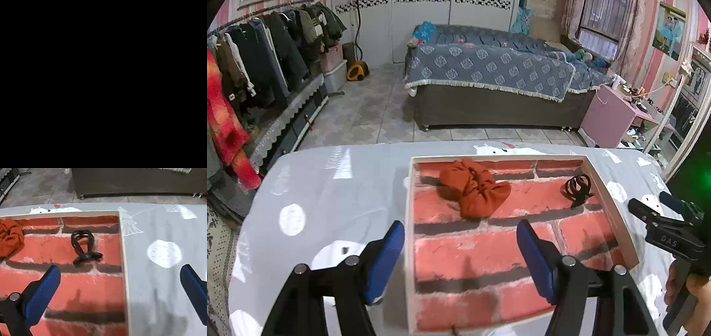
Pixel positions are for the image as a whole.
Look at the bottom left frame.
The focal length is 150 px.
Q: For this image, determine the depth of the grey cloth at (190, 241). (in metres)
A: 0.240m
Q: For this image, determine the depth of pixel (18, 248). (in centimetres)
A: 26.5cm
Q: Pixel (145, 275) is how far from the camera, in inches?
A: 8.6in
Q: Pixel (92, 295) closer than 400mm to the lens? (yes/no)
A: yes
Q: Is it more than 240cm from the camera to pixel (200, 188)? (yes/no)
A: no
